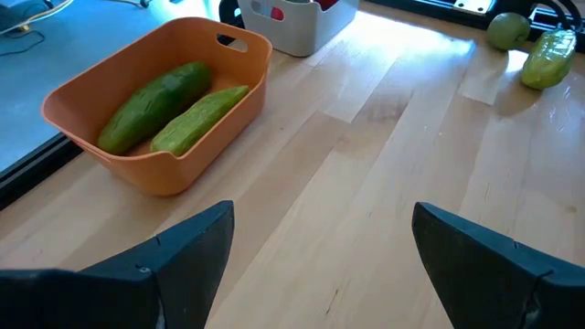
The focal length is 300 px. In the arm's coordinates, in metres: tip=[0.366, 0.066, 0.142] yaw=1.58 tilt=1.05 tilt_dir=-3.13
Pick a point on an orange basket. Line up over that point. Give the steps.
Orange basket: pixel (79, 106)
Going straight down, the gripper lands at: (310, 320)
Gap right in the image: about -0.227 m
Gap up in the image: about 0.181 m
Image right, in the arm's axes = (cos(yaw), sin(yaw)) = (cos(1.58), sin(1.58)) = (-0.009, 1.000)
Image up, in the arm's axes = (-sin(yaw), cos(yaw)) = (-1.000, -0.009)
Move = gap right * image right + gap up * image up = -0.227 * (-0.009, 1.000) + 0.181 * (-1.000, -0.009) = (-0.179, -0.229) m
Goal = tip + move = (0.366, 0.066) + (-0.179, -0.229) = (0.187, -0.163) m
Length of the move = sqrt((-0.179)^2 + (-0.229)^2) = 0.291 m
Lined up to begin with (within 0.02 m)? 0.291 >= 0.02, so no
